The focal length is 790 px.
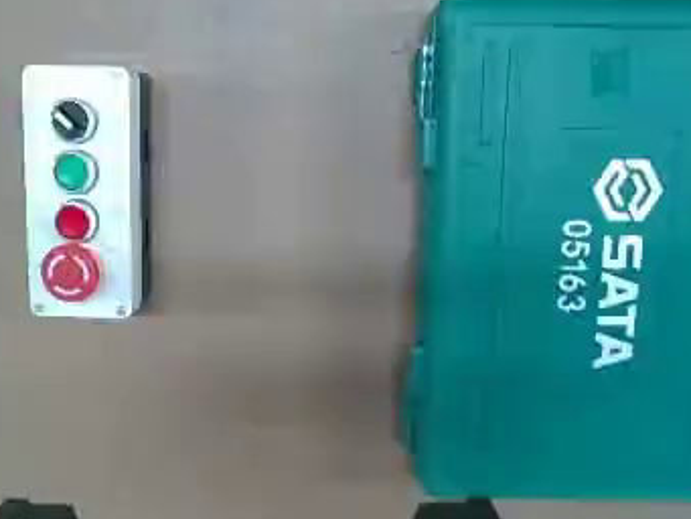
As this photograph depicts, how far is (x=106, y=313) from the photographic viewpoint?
529 mm

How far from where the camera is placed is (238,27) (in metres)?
0.565

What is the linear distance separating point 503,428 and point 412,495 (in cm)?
12.6

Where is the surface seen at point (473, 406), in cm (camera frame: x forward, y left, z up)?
(54.6, -8.7, -10.1)

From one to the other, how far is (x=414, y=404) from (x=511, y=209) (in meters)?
0.155

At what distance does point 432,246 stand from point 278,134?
0.143 meters

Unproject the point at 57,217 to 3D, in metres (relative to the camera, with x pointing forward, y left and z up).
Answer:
(0.509, 0.191, 0.028)

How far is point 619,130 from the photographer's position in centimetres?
51.5

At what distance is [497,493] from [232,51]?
1.209 feet

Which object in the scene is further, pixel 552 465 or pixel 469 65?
pixel 552 465

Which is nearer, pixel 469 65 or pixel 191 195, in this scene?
pixel 469 65

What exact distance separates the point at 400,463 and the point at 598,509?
0.166 meters

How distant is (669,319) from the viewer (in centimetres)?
53.9

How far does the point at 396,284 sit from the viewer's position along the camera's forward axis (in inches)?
23.72

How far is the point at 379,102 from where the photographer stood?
578mm

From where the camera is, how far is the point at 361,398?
24.34 inches

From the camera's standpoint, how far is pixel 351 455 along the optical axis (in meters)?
0.627

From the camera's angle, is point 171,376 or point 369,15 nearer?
point 369,15

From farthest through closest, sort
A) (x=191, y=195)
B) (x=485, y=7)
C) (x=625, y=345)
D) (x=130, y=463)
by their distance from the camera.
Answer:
(x=130, y=463)
(x=191, y=195)
(x=625, y=345)
(x=485, y=7)

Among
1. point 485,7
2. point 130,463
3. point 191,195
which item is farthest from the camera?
point 130,463

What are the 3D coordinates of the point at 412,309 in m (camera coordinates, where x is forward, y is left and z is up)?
(0.606, -0.050, -0.038)

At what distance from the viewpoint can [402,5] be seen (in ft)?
1.858

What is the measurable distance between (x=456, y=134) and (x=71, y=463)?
39.8cm
